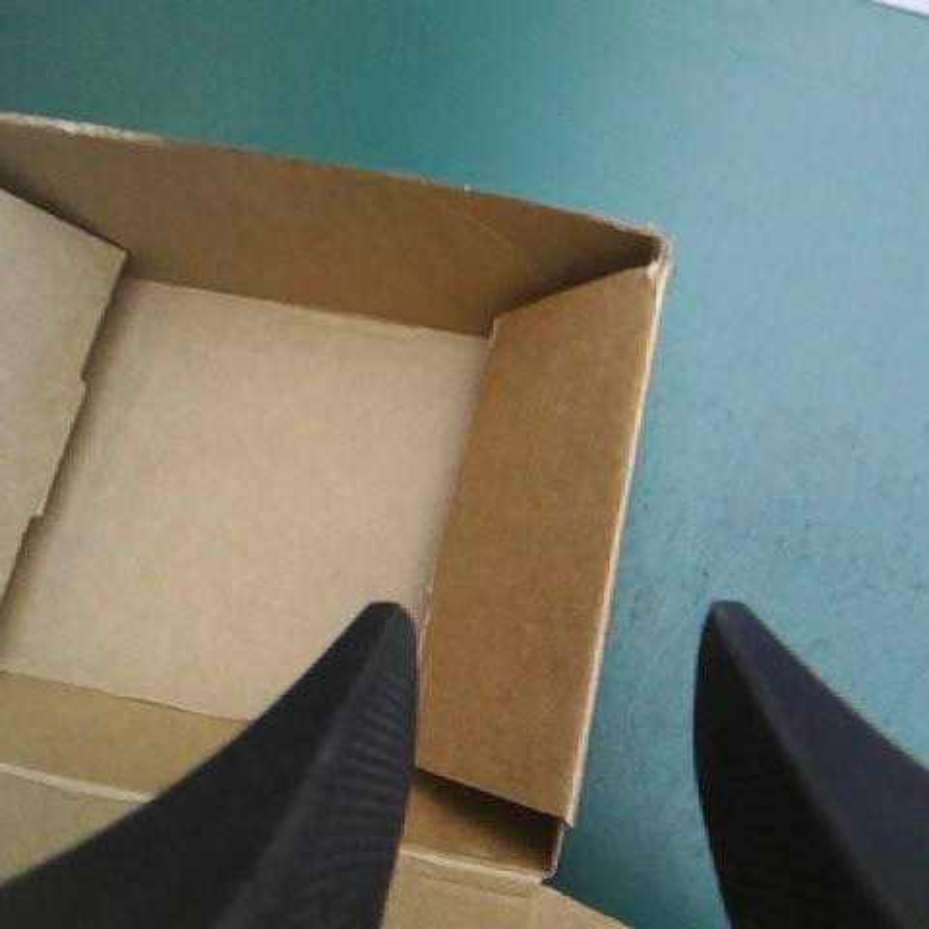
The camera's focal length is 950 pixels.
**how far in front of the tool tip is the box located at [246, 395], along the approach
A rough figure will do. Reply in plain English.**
Measured along the approach axis, the fingertips are short of the box located at [246, 395] by 27 cm.

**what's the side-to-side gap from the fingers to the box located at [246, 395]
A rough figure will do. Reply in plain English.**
I need to move sideways to line up with the box located at [246, 395], and the move is 12 cm to the left.

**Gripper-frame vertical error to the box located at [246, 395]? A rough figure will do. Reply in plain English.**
In the gripper's own frame, the vertical correction needed to align with the box located at [246, 395] is 6 cm down.

